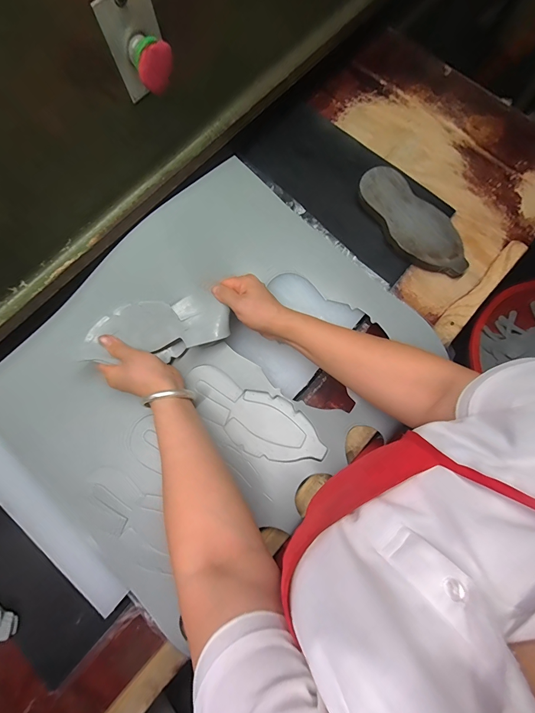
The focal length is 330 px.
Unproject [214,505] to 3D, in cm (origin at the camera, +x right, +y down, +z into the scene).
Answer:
(-5.2, 14.7, 32.3)

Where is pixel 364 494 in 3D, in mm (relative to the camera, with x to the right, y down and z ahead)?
(78, 111, 266)

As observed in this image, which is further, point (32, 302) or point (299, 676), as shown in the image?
point (32, 302)

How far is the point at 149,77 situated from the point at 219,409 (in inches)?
15.07

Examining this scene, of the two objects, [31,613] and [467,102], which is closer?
[31,613]

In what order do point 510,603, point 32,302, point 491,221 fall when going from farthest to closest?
point 491,221, point 32,302, point 510,603

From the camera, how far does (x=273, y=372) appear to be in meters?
0.469

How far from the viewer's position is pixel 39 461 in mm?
446

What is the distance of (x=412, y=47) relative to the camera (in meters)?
0.607

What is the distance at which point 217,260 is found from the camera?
559mm

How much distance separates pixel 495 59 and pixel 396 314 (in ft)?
4.849

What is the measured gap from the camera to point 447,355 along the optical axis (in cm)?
47.8

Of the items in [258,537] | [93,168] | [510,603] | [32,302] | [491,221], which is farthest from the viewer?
[491,221]

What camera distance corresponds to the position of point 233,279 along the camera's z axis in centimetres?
42.5

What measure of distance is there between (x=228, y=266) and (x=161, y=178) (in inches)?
6.31

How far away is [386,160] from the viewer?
561 millimetres

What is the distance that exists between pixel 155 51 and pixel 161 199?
0.173 metres

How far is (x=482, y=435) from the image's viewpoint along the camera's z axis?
0.840ft

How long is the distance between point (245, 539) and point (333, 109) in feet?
2.264

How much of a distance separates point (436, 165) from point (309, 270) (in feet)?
0.968

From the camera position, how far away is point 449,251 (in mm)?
509

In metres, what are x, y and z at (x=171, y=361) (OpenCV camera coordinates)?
(-0.134, 0.006, 0.455)

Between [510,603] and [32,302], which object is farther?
[32,302]
